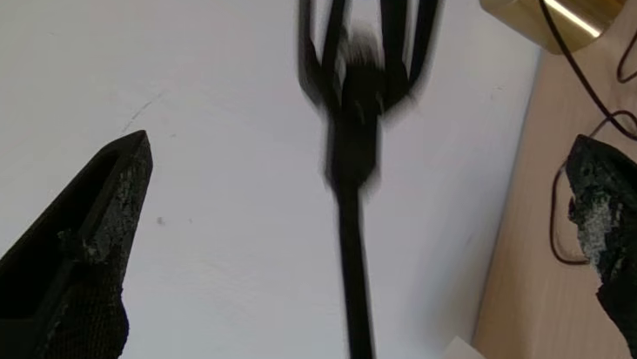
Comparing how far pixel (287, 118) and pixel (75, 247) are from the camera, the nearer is pixel (75, 247).
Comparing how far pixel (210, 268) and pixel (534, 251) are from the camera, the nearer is pixel (210, 268).
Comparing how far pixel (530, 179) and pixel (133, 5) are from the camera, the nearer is pixel (133, 5).
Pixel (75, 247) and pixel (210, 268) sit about 42.5 cm from each other.
